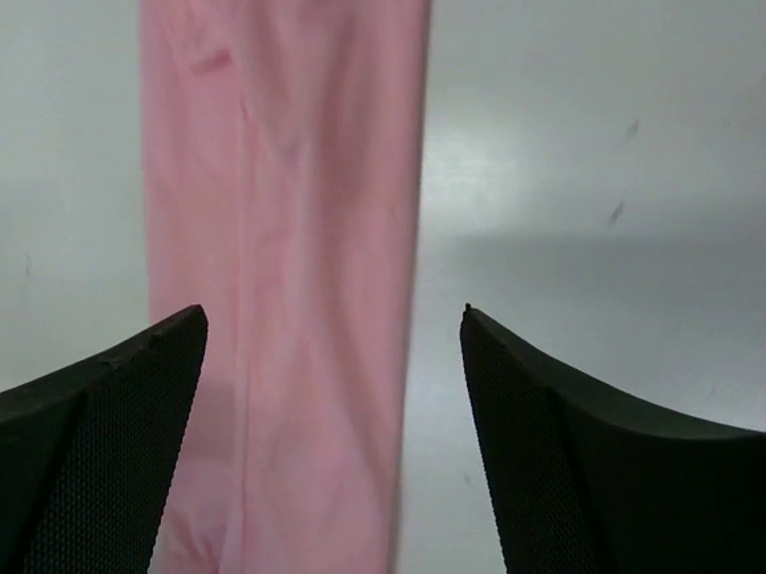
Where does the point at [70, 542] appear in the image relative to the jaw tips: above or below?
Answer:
below
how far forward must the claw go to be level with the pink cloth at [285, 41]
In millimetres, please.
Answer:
183
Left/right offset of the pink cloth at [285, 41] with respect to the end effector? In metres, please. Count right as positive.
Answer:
-0.031
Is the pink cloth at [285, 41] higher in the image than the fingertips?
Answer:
yes
